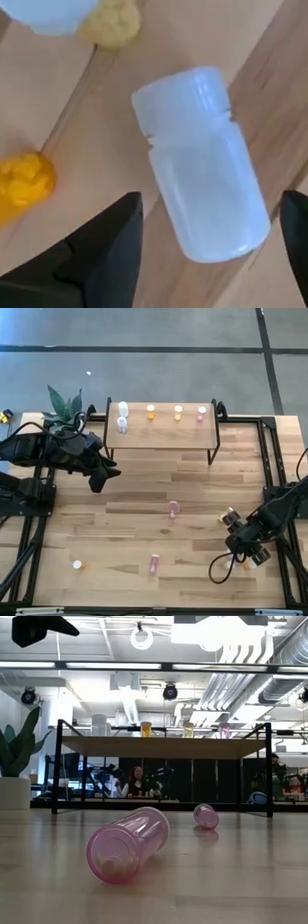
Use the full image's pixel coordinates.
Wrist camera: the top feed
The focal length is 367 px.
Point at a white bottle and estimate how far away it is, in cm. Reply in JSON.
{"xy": [203, 165], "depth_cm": 10.4}
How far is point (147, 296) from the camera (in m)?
0.156
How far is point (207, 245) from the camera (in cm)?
10.4
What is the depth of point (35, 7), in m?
0.083
